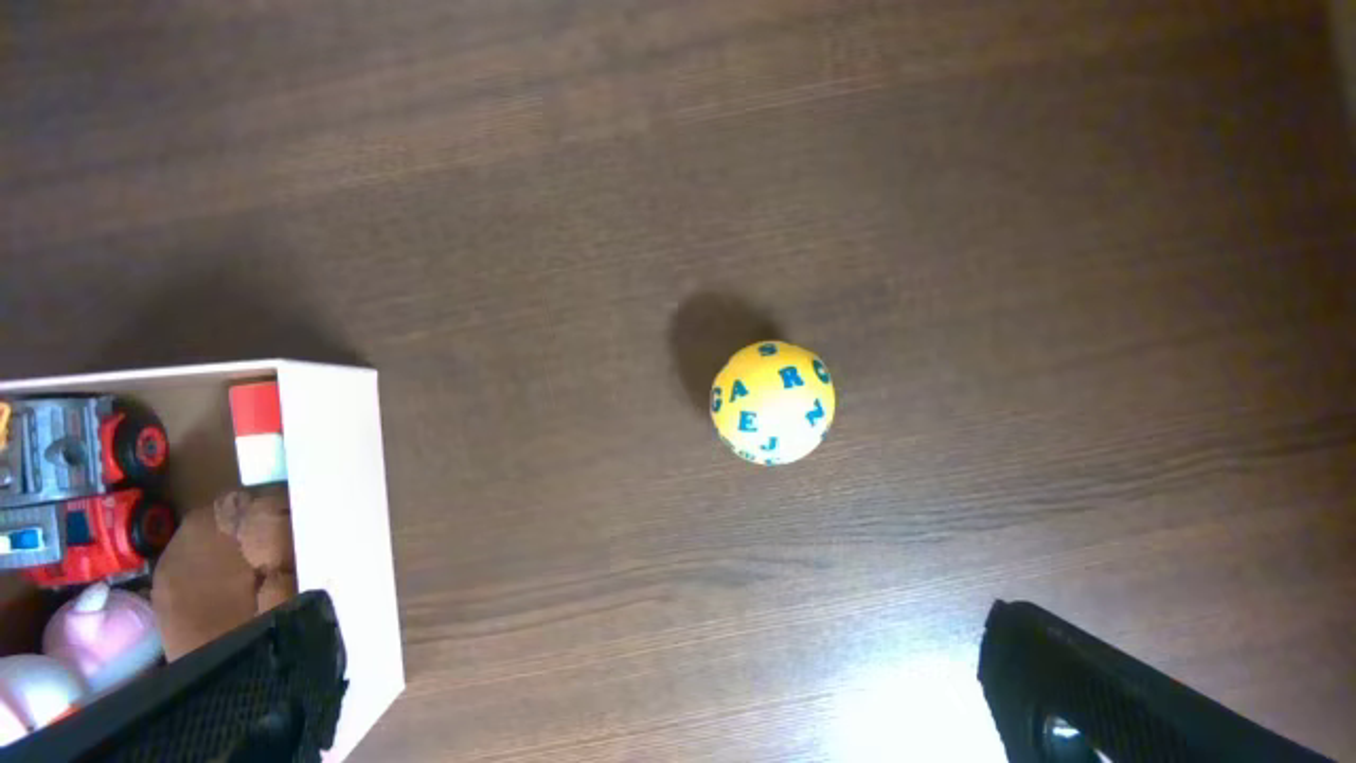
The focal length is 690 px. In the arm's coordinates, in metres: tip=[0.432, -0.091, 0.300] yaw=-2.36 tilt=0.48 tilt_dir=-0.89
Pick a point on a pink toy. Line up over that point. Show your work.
Pink toy: pixel (100, 636)
Spot straight below the gripper: (647, 467)
Offset right in the image ≈ -0.275 m
Offset up in the image ≈ -0.082 m
Image right, in the arm's axes = (cos(yaw), sin(yaw)) = (cos(-2.36), sin(-2.36)) = (-0.710, -0.704)
Image up, in the arm's axes = (-sin(yaw), cos(yaw)) = (0.704, -0.710)
Move = offset right × image right + offset up × image up = -0.275 × (-0.710, -0.704) + (-0.082) × (0.704, -0.710) = (0.138, 0.252) m
Goal = tip + move = (0.432, -0.091) + (0.138, 0.252) = (0.570, 0.161) m
Distance to move = √(0.138² + 0.252²) = 0.287 m
Lined up before the move (within 0.02 m)? 0.287 ≥ 0.02, so no
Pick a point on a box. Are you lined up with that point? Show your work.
Box: pixel (331, 405)
Spot straight below the gripper: (647, 467)
Offset right in the image ≈ -0.156 m
Offset up in the image ≈ 0.034 m
Image right, in the arm's axes = (cos(yaw), sin(yaw)) = (cos(-2.36), sin(-2.36)) = (-0.710, -0.704)
Image up, in the arm's axes = (-sin(yaw), cos(yaw)) = (0.704, -0.710)
Move = offset right × image right + offset up × image up = -0.156 × (-0.710, -0.704) + 0.034 × (0.704, -0.710) = (0.135, 0.086) m
Goal = tip + move = (0.432, -0.091) + (0.135, 0.086) = (0.567, -0.005) m
Distance to move = √(0.135² + 0.086²) = 0.160 m
Lined up (within 0.02 m)? 0.160 ≥ 0.02, so no
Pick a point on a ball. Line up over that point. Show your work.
Ball: pixel (774, 401)
Spot straight below the gripper: (647, 467)
Offset right in the image ≈ 0.062 m
Offset up in the image ≈ 0.037 m
Image right, in the arm's axes = (cos(yaw), sin(yaw)) = (cos(-2.36), sin(-2.36)) = (-0.710, -0.704)
Image up, in the arm's axes = (-sin(yaw), cos(yaw)) = (0.704, -0.710)
Move = offset right × image right + offset up × image up = 0.062 × (-0.710, -0.704) + 0.037 × (0.704, -0.710) = (-0.018, -0.070) m
Goal = tip + move = (0.432, -0.091) + (-0.018, -0.070) = (0.414, -0.161) m
Distance to move = √((-0.018)² + (-0.070)²) = 0.072 m
Lined up before the move (within 0.02 m)? 0.072 ≥ 0.02, so no
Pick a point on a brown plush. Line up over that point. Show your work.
Brown plush: pixel (223, 579)
Spot straight below the gripper: (647, 467)
Offset right in the image ≈ -0.200 m
Offset up in the image ≈ -0.048 m
Image right, in the arm's axes = (cos(yaw), sin(yaw)) = (cos(-2.36), sin(-2.36)) = (-0.710, -0.704)
Image up, in the arm's axes = (-sin(yaw), cos(yaw)) = (0.704, -0.710)
Move = offset right × image right + offset up × image up = -0.200 × (-0.710, -0.704) + (-0.048) × (0.704, -0.710) = (0.108, 0.175) m
Goal = tip + move = (0.432, -0.091) + (0.108, 0.175) = (0.540, 0.084) m
Distance to move = √(0.108² + 0.175²) = 0.206 m
Lined up before the move (within 0.02 m)? 0.206 ≥ 0.02, so no
